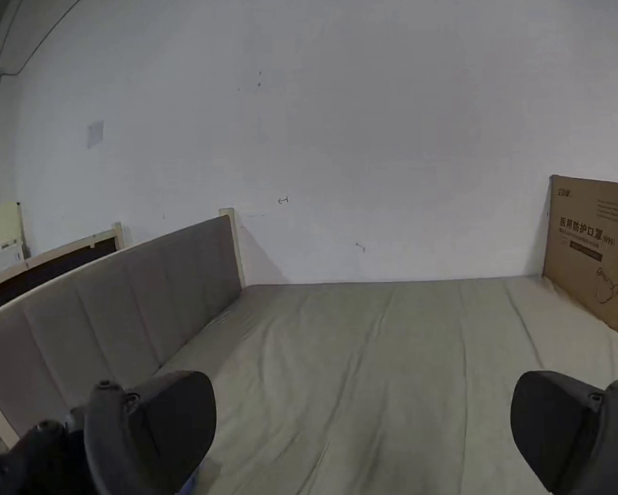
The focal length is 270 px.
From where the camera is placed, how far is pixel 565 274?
30.09 inches

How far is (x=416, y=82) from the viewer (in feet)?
2.96

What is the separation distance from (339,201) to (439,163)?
45.2 centimetres

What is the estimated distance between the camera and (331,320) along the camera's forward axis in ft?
2.90

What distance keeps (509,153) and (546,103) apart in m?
0.34

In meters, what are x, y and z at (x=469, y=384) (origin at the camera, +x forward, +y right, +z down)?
(0.483, 0.356, 0.321)

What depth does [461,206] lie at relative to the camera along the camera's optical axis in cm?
99.5

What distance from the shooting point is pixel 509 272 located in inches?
39.58

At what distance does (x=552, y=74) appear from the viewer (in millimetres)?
688

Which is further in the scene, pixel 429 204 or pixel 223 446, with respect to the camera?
pixel 429 204

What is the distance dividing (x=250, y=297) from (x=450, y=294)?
0.84 metres

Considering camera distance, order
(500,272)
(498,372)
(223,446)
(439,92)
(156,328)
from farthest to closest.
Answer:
(500,272) > (439,92) > (156,328) > (498,372) > (223,446)

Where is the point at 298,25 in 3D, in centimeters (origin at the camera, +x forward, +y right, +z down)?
(93.4, -10.1, -98.5)

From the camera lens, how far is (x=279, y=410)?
52.0 centimetres

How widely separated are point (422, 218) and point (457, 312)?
1.431 feet

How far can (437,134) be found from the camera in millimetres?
942

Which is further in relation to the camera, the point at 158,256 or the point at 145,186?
the point at 145,186

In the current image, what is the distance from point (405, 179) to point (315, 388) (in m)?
0.85

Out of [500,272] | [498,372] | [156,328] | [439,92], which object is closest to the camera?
[498,372]

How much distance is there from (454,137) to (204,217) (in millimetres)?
1202

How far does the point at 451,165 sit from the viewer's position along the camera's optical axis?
0.96m

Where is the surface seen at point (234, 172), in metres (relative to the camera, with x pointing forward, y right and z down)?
(1.183, -0.350, -0.338)

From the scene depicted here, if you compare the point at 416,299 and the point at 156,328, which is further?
the point at 416,299
